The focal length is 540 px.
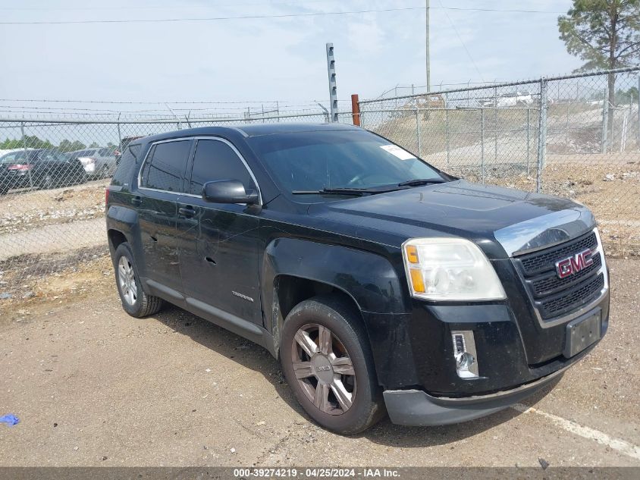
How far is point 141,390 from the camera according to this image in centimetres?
404

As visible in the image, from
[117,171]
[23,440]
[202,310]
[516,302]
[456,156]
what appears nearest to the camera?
[516,302]

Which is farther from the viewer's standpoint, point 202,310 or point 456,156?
point 456,156

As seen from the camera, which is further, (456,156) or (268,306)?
(456,156)

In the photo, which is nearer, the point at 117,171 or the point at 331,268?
the point at 331,268

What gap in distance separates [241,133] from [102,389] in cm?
222

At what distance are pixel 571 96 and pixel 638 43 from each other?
49.4 ft

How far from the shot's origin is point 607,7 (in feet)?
80.0

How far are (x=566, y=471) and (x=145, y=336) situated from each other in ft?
12.5

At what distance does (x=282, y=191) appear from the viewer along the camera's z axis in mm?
3557

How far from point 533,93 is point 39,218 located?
10.5 metres

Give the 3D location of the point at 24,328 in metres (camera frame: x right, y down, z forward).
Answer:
(-3.12, 0.94, 5.67)

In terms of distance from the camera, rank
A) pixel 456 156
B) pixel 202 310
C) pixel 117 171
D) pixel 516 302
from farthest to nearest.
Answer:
pixel 456 156, pixel 117 171, pixel 202 310, pixel 516 302

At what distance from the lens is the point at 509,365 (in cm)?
269

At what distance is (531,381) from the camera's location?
2784mm

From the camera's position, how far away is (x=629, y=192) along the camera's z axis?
11.0 meters

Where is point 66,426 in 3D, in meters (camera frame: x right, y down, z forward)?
(-1.71, 1.26, 3.62)

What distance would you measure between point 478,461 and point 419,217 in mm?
1360

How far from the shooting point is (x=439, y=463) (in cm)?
291

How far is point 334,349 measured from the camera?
3170 mm

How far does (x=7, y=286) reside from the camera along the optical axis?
7.12m

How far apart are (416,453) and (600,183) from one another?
1116 centimetres

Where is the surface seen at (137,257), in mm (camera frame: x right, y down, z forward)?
(-1760, 168, 5185)
